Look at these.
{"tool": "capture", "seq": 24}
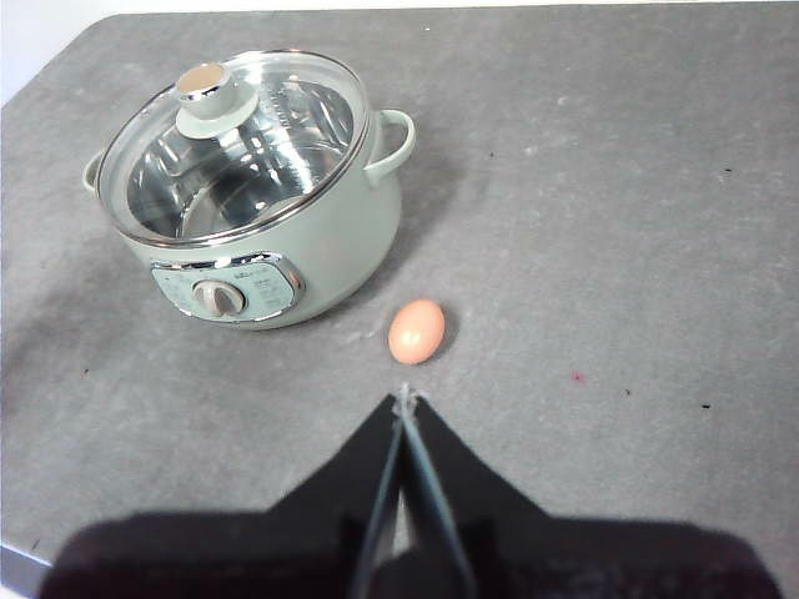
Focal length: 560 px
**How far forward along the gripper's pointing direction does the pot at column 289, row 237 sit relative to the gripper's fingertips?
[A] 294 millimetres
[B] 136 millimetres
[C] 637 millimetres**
[A]

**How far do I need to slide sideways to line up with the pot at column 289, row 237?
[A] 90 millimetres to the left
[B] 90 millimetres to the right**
[A]

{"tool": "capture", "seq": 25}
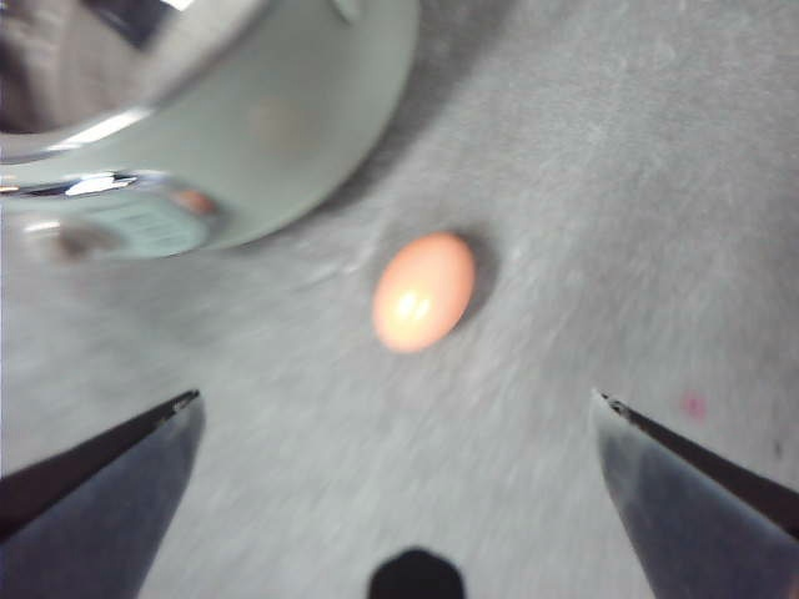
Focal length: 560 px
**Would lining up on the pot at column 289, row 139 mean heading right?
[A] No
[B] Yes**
[A]

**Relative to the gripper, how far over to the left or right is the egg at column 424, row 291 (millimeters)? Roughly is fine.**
8 millimetres to the right

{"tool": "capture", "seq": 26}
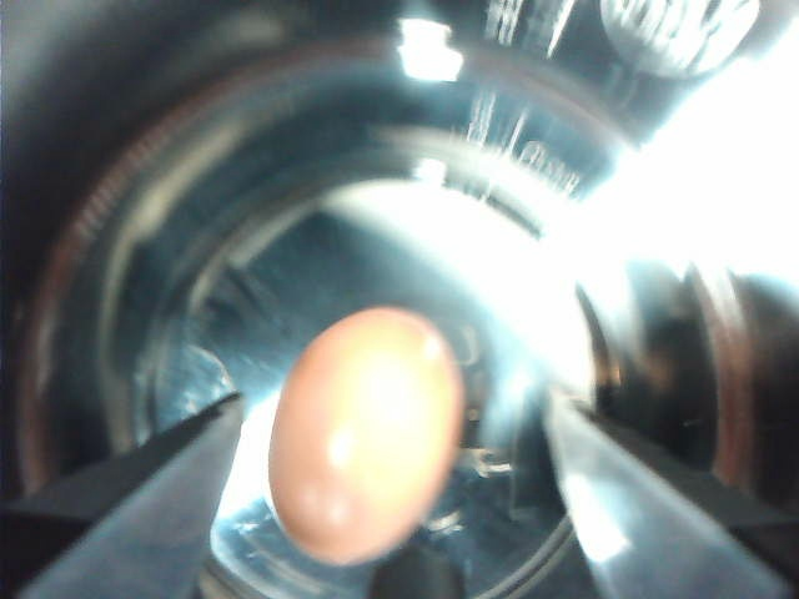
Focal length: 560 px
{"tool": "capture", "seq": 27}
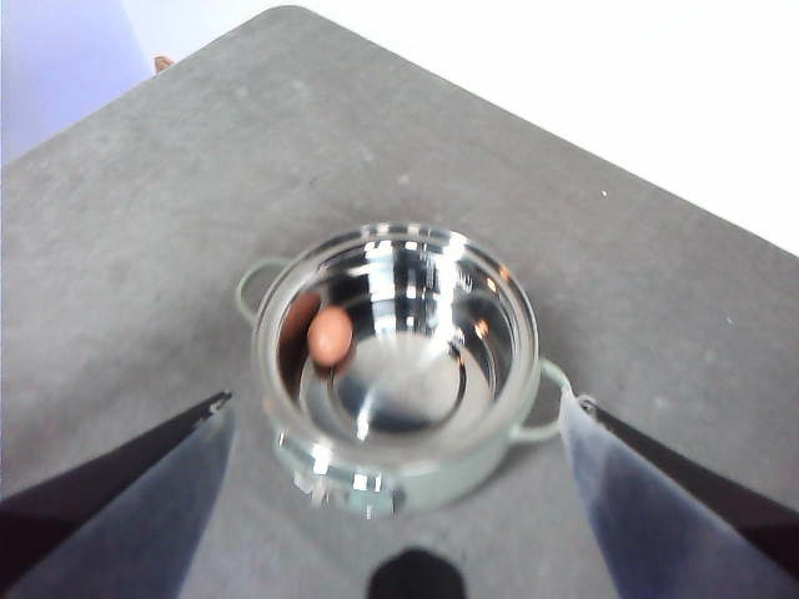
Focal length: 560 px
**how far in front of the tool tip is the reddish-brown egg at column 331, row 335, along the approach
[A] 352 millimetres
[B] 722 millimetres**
[A]

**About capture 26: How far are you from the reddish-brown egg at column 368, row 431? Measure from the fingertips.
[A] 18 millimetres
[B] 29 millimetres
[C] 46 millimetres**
[A]

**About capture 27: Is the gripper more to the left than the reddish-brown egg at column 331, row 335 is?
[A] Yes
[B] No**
[B]

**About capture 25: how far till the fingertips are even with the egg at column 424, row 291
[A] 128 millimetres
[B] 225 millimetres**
[A]

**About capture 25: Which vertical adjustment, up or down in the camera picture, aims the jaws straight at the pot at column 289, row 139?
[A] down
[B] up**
[B]

